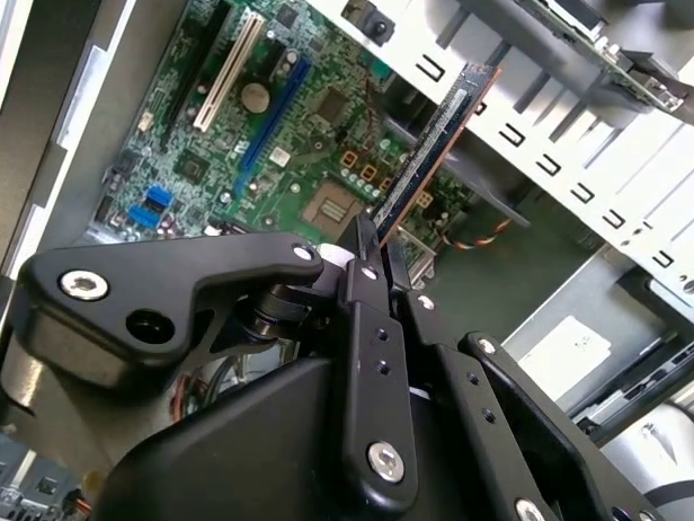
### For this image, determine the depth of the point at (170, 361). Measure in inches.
Approximately 2.6 in.

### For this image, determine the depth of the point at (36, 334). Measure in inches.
Approximately 2.5 in.

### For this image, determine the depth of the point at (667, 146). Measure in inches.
Approximately 14.1 in.

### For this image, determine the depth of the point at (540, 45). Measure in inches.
Approximately 12.5 in.

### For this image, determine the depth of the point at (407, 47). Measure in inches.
Approximately 6.6 in.

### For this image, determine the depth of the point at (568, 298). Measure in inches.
Approximately 9.5 in.

